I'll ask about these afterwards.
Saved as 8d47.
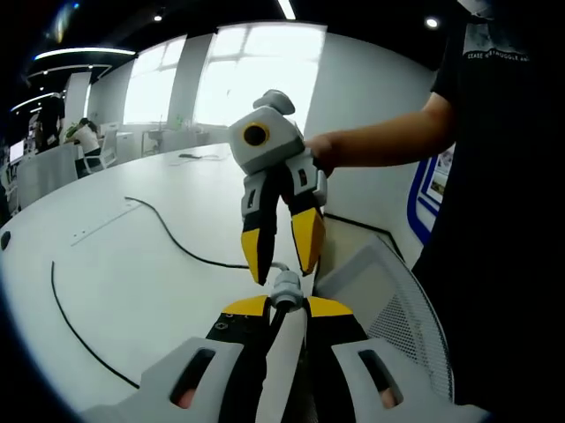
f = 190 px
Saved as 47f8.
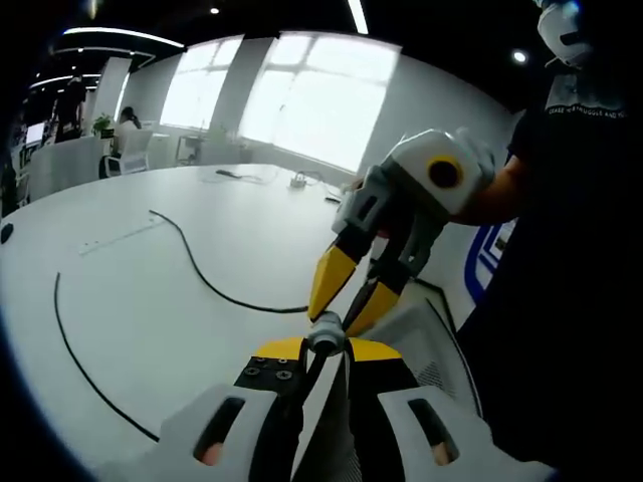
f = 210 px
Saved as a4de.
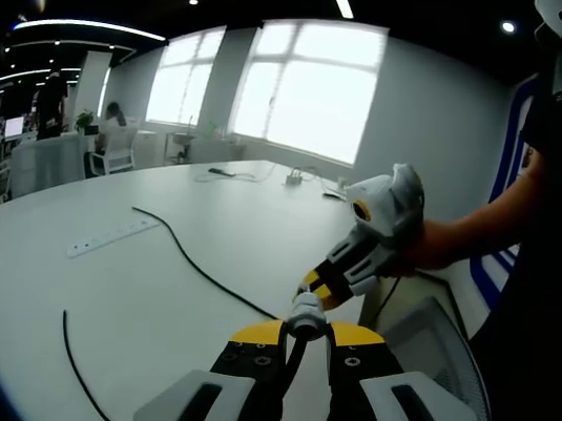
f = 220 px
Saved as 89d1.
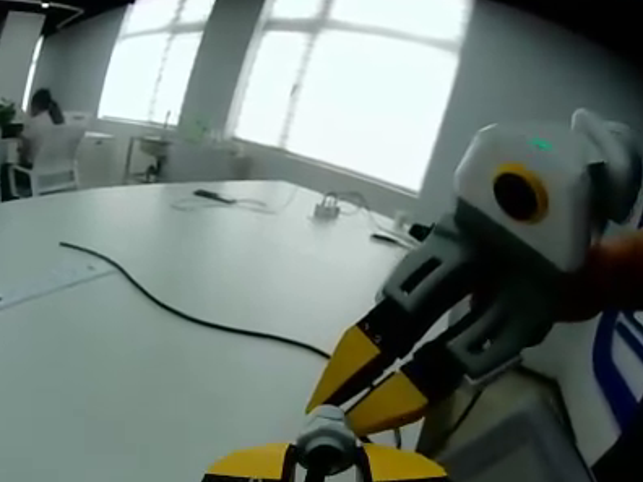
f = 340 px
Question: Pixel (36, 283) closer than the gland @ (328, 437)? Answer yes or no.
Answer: No.

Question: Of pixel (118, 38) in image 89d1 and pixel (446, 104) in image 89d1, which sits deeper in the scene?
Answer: Pixel (118, 38) in image 89d1.

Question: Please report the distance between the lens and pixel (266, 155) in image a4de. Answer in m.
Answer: 2.81 meters.

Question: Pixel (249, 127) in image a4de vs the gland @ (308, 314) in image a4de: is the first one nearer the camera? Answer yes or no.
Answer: No.

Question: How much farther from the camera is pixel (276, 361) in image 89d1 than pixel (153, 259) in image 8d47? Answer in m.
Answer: 0.14 meters.

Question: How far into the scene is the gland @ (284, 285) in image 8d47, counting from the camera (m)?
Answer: 0.12 meters.

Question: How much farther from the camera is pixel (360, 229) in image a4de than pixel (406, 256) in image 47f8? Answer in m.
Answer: 0.11 meters.

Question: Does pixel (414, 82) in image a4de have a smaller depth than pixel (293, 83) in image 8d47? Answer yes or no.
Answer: Yes.

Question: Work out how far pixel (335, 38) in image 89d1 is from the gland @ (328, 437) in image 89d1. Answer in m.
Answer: 3.04 meters.

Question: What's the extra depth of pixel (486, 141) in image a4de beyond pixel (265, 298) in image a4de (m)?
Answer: 1.11 meters.

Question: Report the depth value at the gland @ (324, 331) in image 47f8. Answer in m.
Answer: 0.11 meters.

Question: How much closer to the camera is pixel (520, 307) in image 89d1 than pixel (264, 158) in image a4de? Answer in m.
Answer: 2.69 meters.

